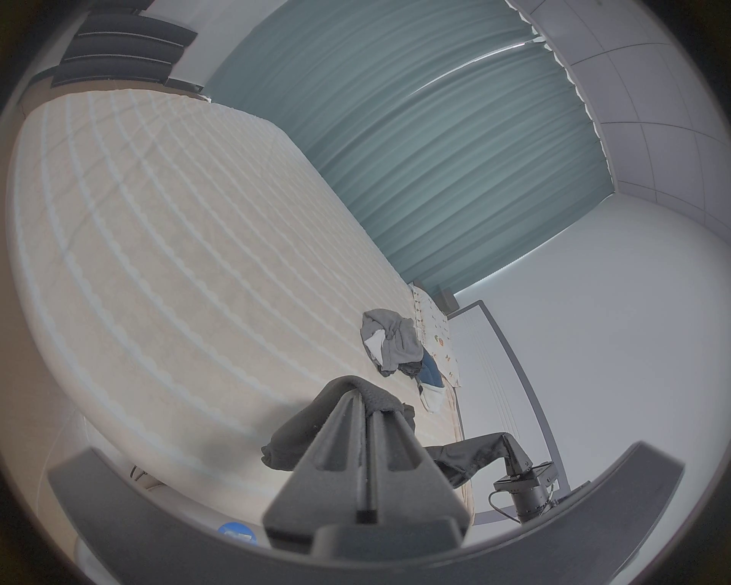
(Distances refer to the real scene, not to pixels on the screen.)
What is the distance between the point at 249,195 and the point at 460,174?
152.5cm

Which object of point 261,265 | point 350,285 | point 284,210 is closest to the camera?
point 261,265

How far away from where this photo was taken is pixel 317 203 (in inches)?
35.18

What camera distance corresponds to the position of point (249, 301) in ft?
1.161

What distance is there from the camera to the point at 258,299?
0.375 meters

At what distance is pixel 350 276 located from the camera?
78.6cm

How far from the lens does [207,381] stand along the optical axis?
0.223m

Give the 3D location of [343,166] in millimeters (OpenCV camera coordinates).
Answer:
(-165, -1016, 1430)

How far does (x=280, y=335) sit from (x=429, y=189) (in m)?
1.558

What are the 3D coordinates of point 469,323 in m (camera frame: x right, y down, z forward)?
(0.825, 0.248, 1.437)

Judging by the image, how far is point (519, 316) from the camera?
117.5 centimetres

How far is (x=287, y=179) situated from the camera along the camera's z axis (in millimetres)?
758

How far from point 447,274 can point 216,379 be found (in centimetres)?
189.4

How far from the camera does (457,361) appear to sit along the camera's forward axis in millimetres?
1251

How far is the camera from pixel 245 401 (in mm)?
254

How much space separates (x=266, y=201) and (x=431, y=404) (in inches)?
37.71

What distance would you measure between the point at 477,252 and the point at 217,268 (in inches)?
74.51

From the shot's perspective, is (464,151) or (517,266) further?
(517,266)

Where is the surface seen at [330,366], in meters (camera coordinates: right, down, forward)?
(-0.081, 0.177, 0.447)

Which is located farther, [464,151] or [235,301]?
[464,151]

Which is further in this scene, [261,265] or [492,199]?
[492,199]

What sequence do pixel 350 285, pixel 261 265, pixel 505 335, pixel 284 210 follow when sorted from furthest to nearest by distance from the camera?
1. pixel 505 335
2. pixel 350 285
3. pixel 284 210
4. pixel 261 265

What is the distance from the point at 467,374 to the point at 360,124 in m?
1.951
